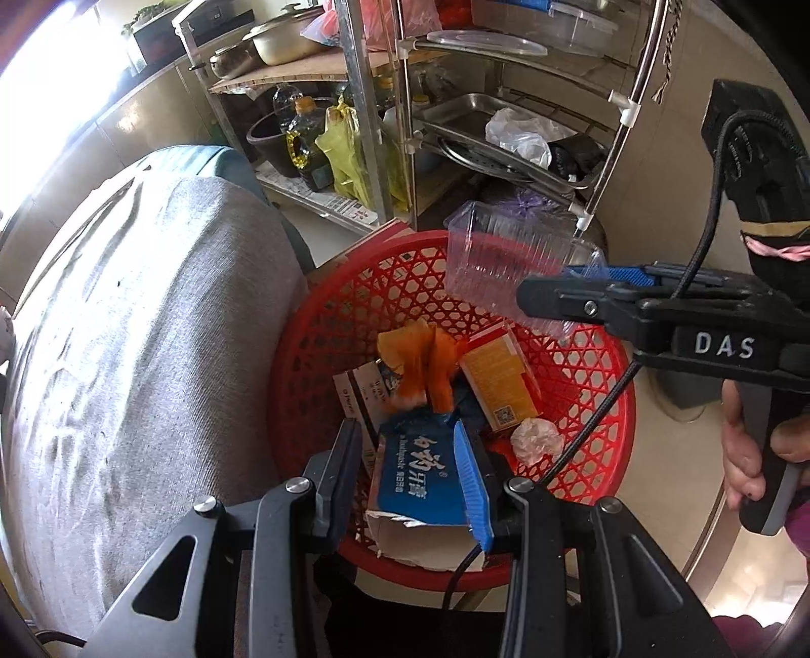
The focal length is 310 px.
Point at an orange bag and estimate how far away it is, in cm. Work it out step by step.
Position in the image: (423, 364)
Edges: (419, 318), (419, 406)
Apparent size = 406 - 318 = 88 px
Actual size ~ 7.5 cm
Distance = focal length * actual size / apparent size = 310 * 7.5 / 88 = 26.4 cm
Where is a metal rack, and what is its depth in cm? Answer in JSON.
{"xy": [364, 126], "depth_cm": 41.3}
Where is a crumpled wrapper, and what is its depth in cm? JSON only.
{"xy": [533, 440], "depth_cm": 21.6}
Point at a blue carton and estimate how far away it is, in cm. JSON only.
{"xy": [415, 470], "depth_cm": 16.9}
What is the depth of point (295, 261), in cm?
21.4
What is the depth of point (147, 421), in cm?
12.4
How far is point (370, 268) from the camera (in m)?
0.223
